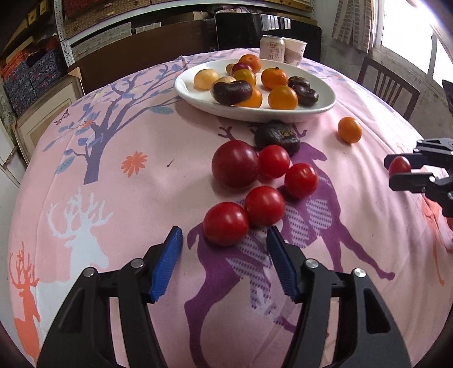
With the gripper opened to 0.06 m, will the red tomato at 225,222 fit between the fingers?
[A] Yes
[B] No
A
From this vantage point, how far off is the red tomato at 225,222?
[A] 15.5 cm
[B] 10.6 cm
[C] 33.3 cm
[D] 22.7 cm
B
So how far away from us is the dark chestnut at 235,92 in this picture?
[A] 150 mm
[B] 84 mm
A
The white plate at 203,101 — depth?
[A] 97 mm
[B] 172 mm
B
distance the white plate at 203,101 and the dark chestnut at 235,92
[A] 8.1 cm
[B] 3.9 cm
B
